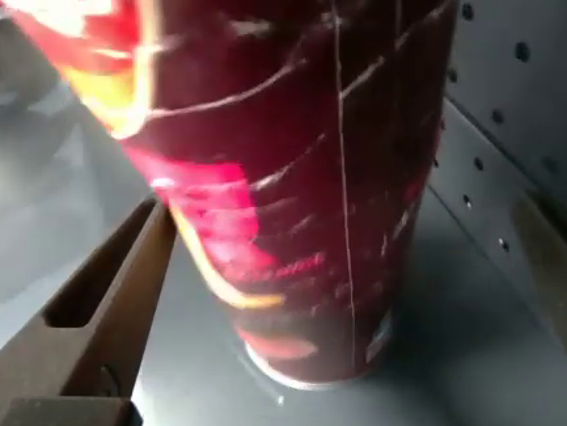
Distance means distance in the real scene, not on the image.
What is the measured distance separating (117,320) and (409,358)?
0.464 ft

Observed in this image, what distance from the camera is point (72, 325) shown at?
3.25 inches

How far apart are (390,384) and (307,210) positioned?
0.434 feet

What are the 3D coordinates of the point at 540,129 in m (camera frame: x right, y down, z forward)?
(0.082, -0.027, 0.130)

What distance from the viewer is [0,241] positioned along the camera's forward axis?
259 millimetres

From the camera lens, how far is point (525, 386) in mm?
172

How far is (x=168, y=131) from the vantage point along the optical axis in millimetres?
67

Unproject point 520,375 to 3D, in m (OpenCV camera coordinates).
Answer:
(0.102, 0.070, 0.175)

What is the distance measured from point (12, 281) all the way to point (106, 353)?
0.643ft

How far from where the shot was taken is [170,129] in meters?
0.067

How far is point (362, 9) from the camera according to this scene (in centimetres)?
5.4

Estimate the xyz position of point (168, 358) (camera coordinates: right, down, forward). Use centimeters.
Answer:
(-5.2, 6.7, 20.3)

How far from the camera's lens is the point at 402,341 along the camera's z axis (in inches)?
7.53

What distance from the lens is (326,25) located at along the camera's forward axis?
5.4cm

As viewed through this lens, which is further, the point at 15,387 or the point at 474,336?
the point at 474,336

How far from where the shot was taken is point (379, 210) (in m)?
0.088

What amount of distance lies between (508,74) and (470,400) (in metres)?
0.130

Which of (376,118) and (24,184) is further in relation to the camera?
(24,184)

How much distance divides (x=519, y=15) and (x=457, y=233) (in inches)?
4.89

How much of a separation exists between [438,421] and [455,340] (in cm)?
3.6

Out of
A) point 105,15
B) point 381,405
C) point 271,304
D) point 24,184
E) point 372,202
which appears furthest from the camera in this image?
point 24,184

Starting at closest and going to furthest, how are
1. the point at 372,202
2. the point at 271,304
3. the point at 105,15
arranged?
the point at 105,15
the point at 372,202
the point at 271,304
